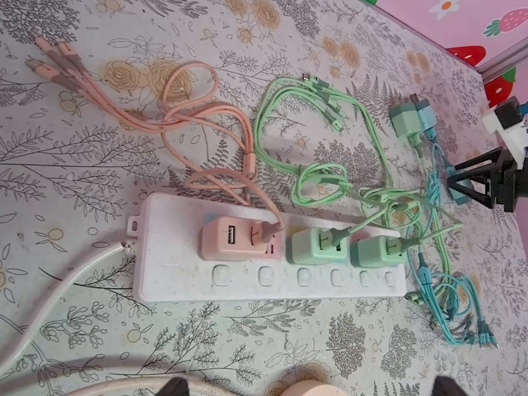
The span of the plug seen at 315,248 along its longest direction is 5.4 centimeters.
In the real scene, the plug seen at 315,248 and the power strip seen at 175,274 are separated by 11.2 centimeters, point to point.
